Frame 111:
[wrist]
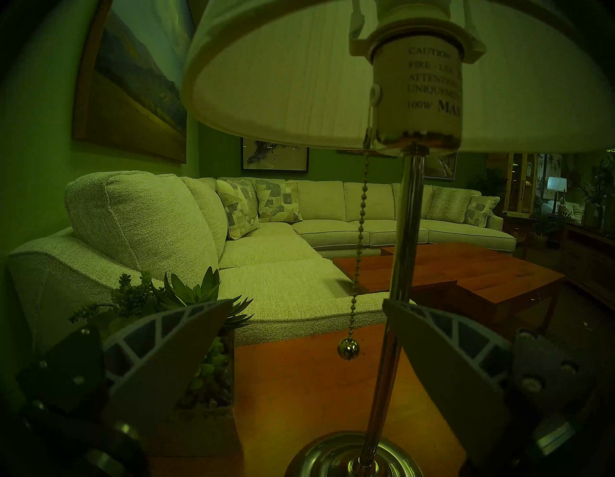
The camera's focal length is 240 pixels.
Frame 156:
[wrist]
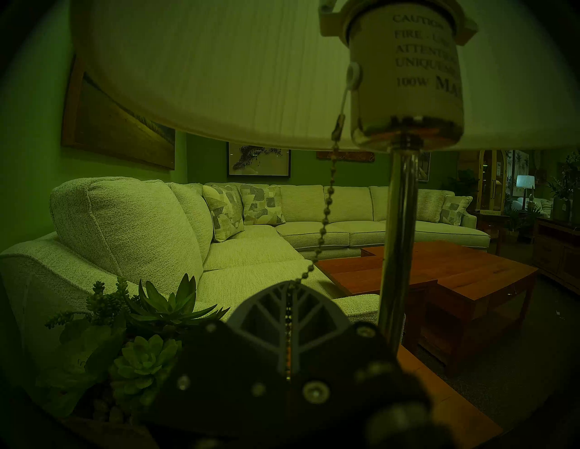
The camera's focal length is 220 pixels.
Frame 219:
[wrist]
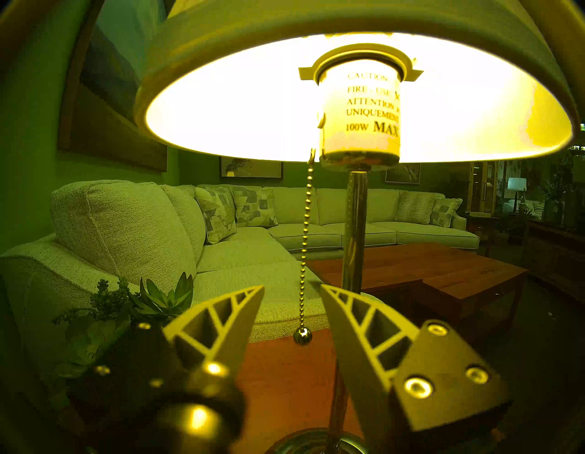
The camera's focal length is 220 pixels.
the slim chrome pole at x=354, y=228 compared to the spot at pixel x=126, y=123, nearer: the slim chrome pole at x=354, y=228
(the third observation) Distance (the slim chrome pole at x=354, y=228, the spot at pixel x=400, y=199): 319.7 cm
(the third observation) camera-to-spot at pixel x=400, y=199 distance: 295.5 cm
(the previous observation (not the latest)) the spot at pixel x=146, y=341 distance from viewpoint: 20.3 cm
